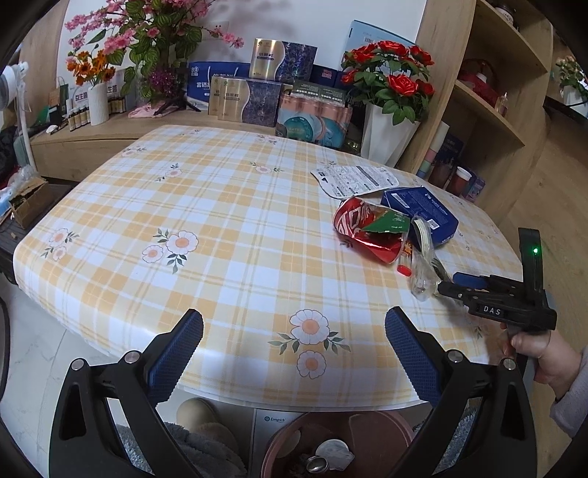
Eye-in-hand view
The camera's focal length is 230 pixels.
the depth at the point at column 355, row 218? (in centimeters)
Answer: 28
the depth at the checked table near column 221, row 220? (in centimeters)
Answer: 29
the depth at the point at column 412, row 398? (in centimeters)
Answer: 18
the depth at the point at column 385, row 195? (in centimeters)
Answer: 37
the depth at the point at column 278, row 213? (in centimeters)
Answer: 32
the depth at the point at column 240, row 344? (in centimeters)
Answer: 18
